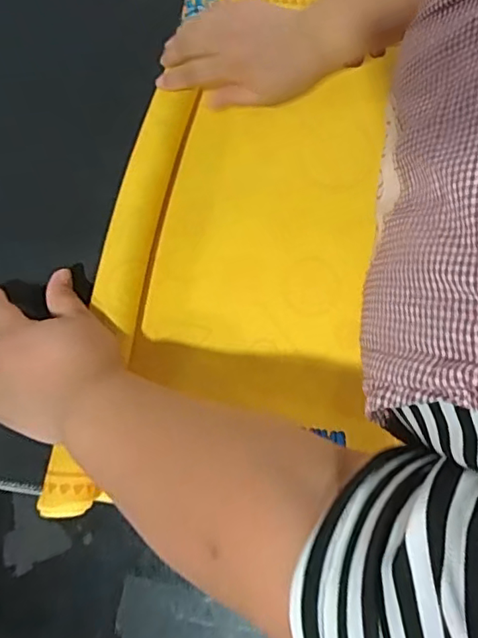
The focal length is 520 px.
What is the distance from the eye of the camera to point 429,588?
206 millimetres

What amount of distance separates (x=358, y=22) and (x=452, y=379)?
32.7cm

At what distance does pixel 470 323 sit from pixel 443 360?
0.02 meters

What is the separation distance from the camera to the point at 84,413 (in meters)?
0.41

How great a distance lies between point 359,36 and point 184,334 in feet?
0.99

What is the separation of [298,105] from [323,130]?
0.116ft

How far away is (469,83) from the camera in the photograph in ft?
0.72

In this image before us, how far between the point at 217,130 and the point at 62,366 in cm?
23.7

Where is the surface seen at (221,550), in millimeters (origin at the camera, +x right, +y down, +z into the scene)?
(-1, 109, 304)

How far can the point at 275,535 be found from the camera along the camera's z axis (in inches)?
11.67

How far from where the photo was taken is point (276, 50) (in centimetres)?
40.6

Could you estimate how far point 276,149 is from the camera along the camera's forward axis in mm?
484

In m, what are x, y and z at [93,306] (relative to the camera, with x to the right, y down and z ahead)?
(-0.111, -0.021, 0.477)

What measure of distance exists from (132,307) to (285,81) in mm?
237

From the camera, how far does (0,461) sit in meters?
0.52

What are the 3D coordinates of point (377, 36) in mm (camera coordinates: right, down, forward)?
(121, -246, 391)

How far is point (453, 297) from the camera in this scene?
20.7 centimetres

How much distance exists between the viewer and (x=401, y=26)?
38.1 centimetres
